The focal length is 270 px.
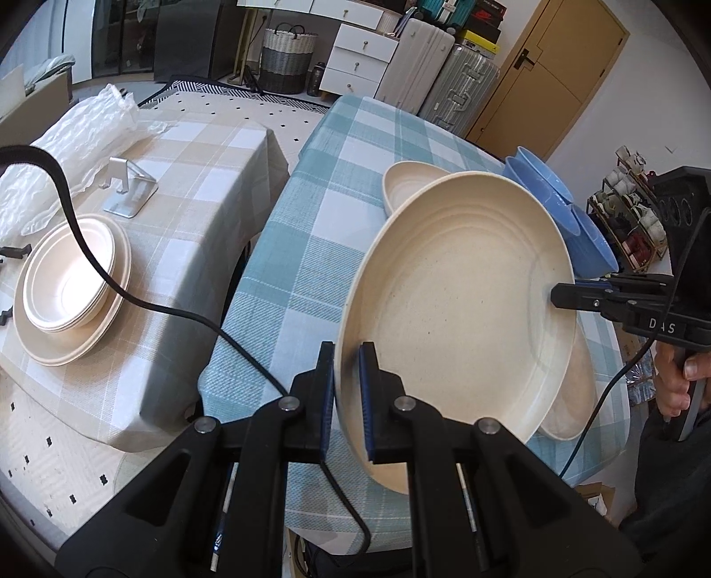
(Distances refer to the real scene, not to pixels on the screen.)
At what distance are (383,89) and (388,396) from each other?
7.417ft

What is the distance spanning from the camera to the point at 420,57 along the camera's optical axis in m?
1.475

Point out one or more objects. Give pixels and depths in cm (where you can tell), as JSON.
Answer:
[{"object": "metal stand", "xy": [129, 186]}, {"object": "blue-checked table", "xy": [319, 231], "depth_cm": 28.0}, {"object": "beige-checked table", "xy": [190, 204], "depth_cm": 37.0}, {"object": "large cream plate", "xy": [458, 311], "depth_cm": 15.4}, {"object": "black cable", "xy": [133, 299]}]

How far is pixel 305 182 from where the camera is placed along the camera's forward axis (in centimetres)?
31.9

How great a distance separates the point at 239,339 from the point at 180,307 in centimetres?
16.9

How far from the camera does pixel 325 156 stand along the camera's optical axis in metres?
0.369

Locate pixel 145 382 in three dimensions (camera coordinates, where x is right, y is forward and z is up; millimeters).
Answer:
(-219, 222, -116)

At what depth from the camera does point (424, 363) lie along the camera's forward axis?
147 millimetres

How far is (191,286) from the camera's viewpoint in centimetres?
33.0

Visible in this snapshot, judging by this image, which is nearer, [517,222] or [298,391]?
[298,391]

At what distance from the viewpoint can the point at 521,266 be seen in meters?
0.163

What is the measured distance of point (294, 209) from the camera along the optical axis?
287mm

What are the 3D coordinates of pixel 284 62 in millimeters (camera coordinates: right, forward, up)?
(-480, 1589, 1669)

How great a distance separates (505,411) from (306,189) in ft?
0.999

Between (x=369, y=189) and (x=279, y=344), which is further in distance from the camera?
(x=369, y=189)

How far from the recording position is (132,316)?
24.9cm

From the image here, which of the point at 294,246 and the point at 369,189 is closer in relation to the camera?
the point at 294,246

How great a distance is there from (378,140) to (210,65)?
6.817ft
